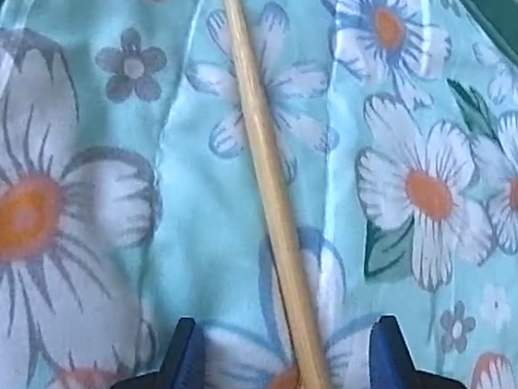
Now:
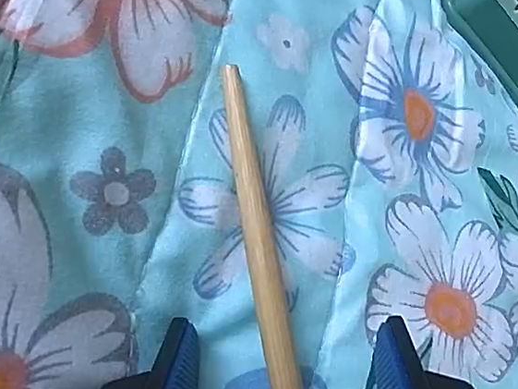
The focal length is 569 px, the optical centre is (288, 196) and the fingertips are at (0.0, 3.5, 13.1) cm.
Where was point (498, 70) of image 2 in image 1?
out of view
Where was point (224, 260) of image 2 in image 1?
[234, 126]
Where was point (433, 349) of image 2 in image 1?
[415, 227]
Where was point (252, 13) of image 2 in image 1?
out of view
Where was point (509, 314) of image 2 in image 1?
[485, 206]
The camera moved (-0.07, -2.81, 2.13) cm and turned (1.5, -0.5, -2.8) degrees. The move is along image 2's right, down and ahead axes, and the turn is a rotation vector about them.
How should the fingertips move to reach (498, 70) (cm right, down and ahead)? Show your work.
Match in image 1: out of view, so can't triangulate
Estimated depth ≈ 22.9 cm
Right of the camera ≈ 9.0 cm
Down from the camera ≈ -5.4 cm
Offset = (right, down, depth) - fingertips = (9.0, -5.4, 22.9) - (0.0, 3.5, 13.1) = (9.0, -8.9, 9.8) cm
Between the fingers? no
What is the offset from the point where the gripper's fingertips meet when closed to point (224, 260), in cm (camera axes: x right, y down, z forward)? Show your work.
Match in image 1: (234, 126)
Lens distortion: small
With the camera's turn undone = (234, 126) rotated by (-1.5, 0.5, 2.8) degrees = (242, 139)
Disparity in y = 139 - 260 = -121 px
Pixels from centre = 139 - 196 = -57 px
Depth = (focal length × move down - pixels from centre × move ahead) / disparity = (569 × (-2.81) - (-57) × 2.13) / (-121) = (-1598.89 - (-121.41)) / (-121) = -1477.48 / (-121) = 12.2 cm
Right of the camera = (x - centre x) × depth / focal length = (224 - 288) × 12.2 / 569 = -1.4 cm
Down from the camera = (y - centre y) × depth / focal length = (260 - 196) × 12.2 / 569 = 1.4 cm
Offset = (right, down, depth) - fingertips = (-1.4, 1.4, 12.2) - (0.0, 3.5, 13.1) = (-1.4, -2.1, -0.9) cm
Between the fingers? no
